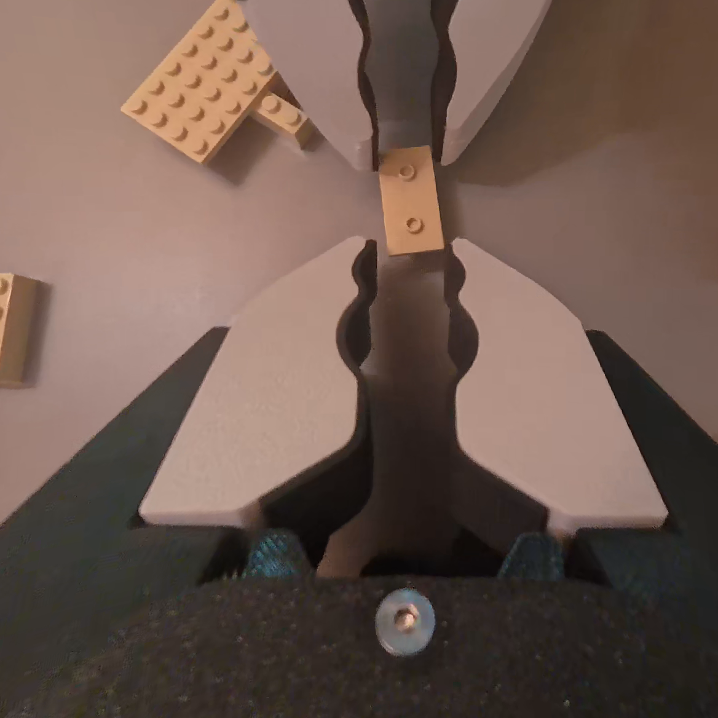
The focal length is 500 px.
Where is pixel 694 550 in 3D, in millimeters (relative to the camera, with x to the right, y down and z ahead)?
(41, 22, 60)

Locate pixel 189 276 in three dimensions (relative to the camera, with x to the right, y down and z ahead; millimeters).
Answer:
(-52, -28, 161)

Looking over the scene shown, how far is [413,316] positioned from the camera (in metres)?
0.15

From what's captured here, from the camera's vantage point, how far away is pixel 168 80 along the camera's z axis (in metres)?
0.15

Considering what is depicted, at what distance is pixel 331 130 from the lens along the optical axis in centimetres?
12.4

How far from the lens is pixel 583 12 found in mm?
146

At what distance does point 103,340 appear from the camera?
163 millimetres

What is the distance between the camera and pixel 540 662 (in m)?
0.05

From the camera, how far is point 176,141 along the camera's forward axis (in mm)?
149

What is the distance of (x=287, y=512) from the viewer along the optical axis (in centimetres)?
7.1

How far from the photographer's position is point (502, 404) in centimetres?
7.8
